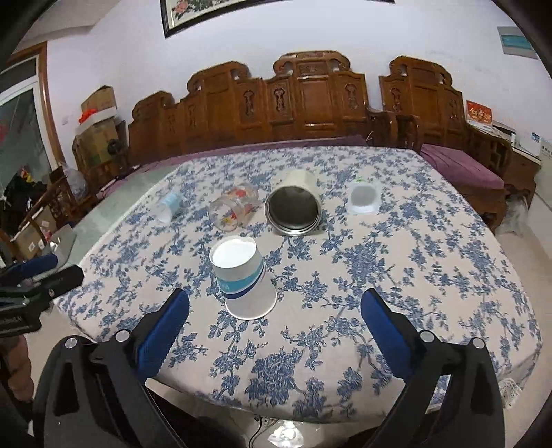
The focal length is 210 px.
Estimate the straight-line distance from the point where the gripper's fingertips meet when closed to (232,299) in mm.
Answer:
117

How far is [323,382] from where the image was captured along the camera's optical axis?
17.2cm

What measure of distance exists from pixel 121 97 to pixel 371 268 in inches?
98.99

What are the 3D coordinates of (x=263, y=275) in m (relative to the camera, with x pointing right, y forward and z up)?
(-0.012, 0.233, -0.048)

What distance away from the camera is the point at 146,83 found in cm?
133.4

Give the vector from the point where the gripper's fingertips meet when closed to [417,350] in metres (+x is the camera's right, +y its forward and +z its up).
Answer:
(0.053, -0.072, -0.008)

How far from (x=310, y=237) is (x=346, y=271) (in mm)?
91

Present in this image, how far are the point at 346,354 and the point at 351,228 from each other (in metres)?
0.224

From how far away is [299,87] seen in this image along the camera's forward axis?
3.906 feet

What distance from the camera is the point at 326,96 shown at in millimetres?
1180

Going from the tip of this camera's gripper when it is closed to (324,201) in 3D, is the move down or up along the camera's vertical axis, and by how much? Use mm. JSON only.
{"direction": "up", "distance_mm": 103}

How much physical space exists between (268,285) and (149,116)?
6.622 feet

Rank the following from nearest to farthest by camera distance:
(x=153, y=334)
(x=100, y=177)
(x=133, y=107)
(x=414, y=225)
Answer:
(x=153, y=334) < (x=414, y=225) < (x=100, y=177) < (x=133, y=107)

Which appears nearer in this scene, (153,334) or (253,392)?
(153,334)

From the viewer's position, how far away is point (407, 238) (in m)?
0.312

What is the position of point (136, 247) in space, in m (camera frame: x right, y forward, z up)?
(-0.311, 0.404, -0.035)

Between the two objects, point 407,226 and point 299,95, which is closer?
point 407,226

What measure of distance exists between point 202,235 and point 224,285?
0.208 m

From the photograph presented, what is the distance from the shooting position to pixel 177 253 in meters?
0.369

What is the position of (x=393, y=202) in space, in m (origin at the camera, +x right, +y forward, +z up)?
(0.255, 0.404, 0.065)

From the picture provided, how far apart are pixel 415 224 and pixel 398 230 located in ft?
0.158

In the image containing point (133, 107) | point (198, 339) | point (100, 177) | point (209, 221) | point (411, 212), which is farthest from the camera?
point (133, 107)

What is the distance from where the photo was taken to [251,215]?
438 millimetres

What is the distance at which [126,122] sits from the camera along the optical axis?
1595 mm

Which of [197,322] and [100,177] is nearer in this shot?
[197,322]

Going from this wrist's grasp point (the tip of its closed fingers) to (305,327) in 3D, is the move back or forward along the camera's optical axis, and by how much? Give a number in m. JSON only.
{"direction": "forward", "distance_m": 0.099}

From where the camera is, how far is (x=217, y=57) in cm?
116.4
